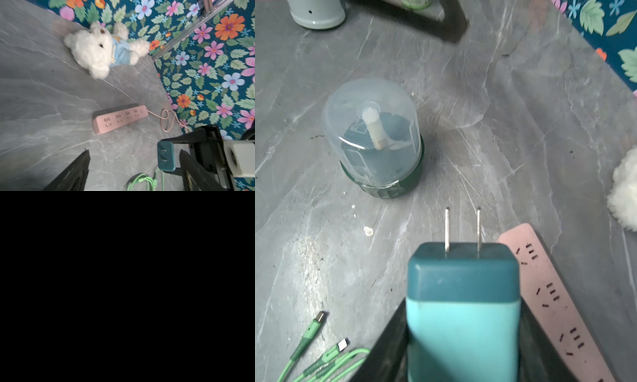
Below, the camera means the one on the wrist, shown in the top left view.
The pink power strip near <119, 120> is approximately 4.4 cm in width.
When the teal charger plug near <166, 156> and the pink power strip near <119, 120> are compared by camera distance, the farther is the pink power strip.
